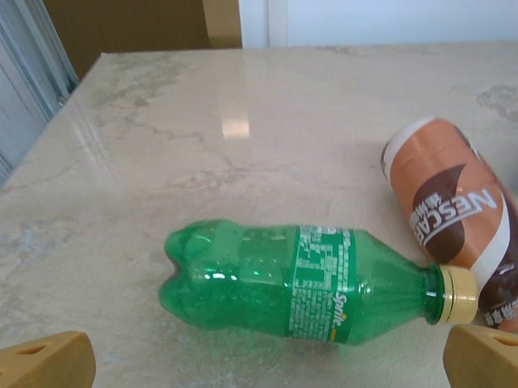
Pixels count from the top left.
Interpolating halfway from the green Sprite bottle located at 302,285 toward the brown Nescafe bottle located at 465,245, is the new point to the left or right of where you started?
right
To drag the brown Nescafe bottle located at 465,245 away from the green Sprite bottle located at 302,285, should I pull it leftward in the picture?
no
